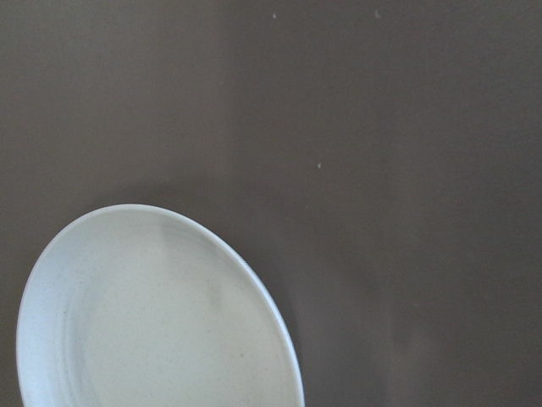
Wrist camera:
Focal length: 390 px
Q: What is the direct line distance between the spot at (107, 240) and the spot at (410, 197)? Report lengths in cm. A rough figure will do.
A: about 17 centimeters
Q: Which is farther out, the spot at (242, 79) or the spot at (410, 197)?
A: the spot at (242, 79)
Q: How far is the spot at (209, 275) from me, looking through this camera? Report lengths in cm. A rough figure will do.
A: about 22 centimeters
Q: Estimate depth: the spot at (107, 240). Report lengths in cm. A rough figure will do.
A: about 24 centimeters
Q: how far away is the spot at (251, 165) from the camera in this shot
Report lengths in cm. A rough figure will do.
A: about 21 centimeters
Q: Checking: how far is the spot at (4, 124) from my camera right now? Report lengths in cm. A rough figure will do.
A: about 29 centimeters
